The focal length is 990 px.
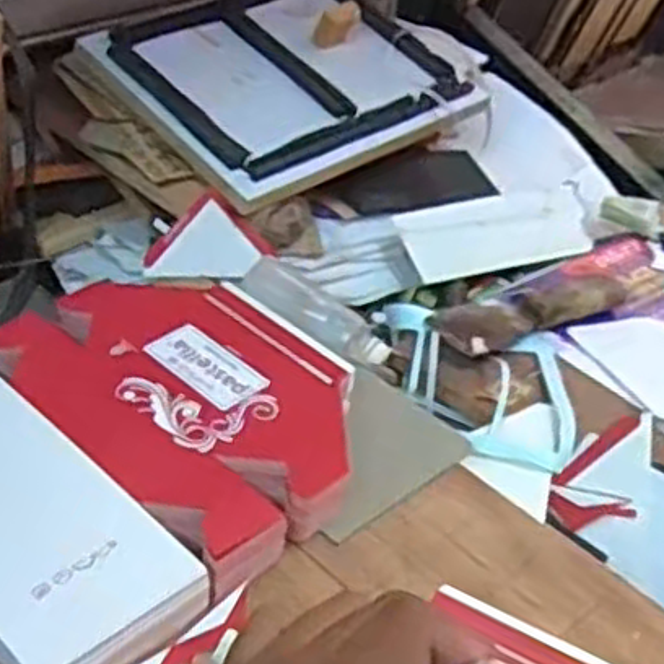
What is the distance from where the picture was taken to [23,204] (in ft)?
2.978

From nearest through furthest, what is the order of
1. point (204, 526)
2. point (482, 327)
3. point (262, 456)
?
1. point (204, 526)
2. point (262, 456)
3. point (482, 327)

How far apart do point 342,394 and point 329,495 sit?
104 mm

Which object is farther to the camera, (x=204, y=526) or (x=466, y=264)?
(x=466, y=264)

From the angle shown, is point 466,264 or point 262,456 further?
point 466,264

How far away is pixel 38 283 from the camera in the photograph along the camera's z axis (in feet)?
2.989

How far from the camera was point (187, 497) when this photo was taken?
60.4 centimetres

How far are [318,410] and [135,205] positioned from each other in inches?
14.52

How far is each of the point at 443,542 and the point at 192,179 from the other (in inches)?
15.88

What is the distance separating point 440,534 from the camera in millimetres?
672

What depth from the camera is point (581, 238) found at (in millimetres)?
1056

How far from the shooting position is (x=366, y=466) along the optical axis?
0.706 m

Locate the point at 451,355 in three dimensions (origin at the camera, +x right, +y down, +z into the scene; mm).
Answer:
(94, 22, 846)

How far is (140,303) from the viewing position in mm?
758

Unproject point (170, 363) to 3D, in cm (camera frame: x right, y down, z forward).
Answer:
(-11.8, 2.3, 70.9)

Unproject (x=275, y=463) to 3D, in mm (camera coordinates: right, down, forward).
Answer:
(-38, 87, 647)

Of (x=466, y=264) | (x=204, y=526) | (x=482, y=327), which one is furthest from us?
(x=466, y=264)

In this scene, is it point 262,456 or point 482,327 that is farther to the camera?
point 482,327

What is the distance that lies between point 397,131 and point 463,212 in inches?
4.01

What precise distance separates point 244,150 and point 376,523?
403 millimetres

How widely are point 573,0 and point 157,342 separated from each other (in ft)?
3.324

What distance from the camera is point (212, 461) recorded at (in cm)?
63.7

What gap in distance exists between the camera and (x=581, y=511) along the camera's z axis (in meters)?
0.730
